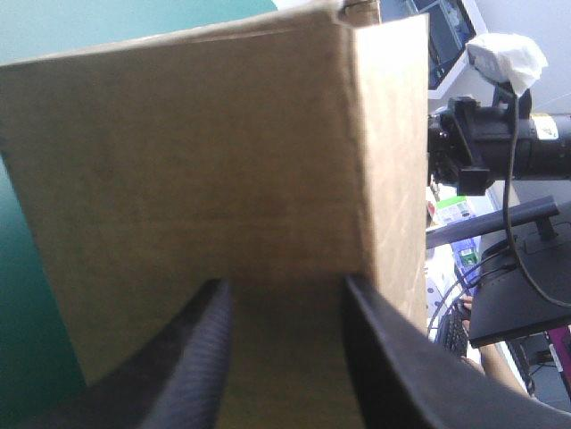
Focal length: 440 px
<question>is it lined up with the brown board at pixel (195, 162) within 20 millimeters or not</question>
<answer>No.</answer>
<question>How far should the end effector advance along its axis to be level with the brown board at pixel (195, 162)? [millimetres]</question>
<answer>Roughly 7 millimeters.</answer>
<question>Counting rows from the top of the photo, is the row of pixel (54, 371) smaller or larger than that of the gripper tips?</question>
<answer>Larger.</answer>
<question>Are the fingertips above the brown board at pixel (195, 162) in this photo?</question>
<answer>No.</answer>
